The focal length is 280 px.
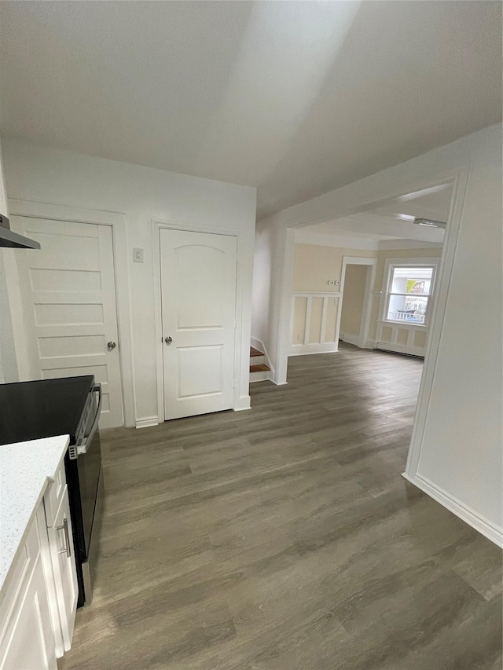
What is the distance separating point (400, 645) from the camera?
122cm

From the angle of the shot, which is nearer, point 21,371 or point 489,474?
point 489,474

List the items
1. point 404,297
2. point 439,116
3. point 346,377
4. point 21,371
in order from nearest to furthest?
point 439,116 → point 21,371 → point 346,377 → point 404,297

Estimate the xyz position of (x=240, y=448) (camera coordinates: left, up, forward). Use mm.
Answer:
(99, -1055, 2596)

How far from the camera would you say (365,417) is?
3281 millimetres

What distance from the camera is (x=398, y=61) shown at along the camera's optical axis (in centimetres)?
123

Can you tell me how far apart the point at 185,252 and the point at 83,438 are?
2.02m

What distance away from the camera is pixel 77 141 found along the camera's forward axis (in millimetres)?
2059

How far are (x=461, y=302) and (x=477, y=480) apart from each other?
3.86 feet

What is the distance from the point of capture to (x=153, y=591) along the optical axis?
1392 millimetres

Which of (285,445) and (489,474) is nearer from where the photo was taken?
(489,474)

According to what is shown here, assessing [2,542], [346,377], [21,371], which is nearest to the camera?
[2,542]

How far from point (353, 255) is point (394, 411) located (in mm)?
4009

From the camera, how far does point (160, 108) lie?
5.29 feet

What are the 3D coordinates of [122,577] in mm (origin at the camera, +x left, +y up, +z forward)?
(670, -1266, 1451)

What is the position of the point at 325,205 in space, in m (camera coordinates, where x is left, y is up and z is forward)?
(-0.81, 1.42, 3.04)

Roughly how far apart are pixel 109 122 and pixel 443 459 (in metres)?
3.23

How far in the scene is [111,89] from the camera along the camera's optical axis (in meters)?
1.46

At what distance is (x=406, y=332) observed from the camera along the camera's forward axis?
6301 millimetres

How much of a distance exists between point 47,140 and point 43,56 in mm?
993

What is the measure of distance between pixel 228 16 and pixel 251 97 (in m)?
0.47

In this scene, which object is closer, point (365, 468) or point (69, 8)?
point (69, 8)

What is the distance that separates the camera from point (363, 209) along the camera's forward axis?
106 inches
